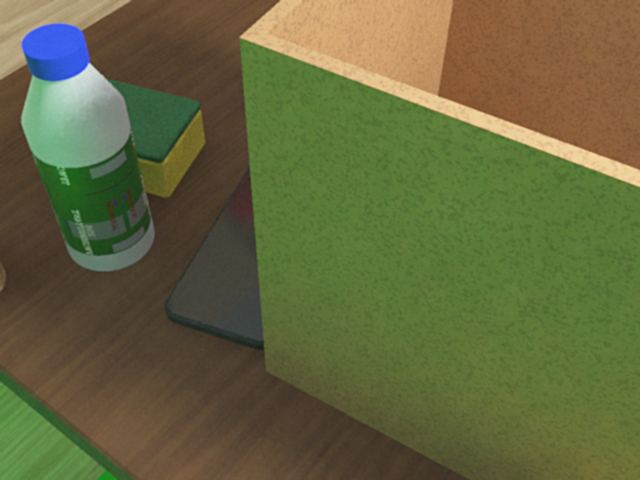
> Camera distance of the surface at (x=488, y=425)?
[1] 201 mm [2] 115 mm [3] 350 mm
3
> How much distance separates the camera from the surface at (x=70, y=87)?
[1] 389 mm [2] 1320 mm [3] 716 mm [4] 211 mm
1
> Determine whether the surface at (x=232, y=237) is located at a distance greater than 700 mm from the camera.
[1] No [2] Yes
1
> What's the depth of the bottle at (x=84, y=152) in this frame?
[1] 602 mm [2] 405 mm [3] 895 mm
2
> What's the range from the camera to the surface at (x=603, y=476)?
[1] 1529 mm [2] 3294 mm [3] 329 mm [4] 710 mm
3
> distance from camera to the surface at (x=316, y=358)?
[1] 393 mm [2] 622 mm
1
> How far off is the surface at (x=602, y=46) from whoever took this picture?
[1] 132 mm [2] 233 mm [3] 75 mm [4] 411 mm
4
